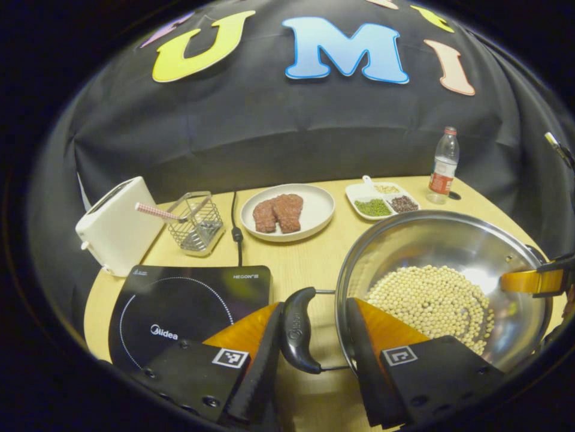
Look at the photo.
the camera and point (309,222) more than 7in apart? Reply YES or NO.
YES.
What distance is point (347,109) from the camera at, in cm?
45.3
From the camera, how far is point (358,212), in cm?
40.9
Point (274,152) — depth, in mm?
540
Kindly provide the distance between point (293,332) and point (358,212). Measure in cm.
35.7
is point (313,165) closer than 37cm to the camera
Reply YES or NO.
NO.
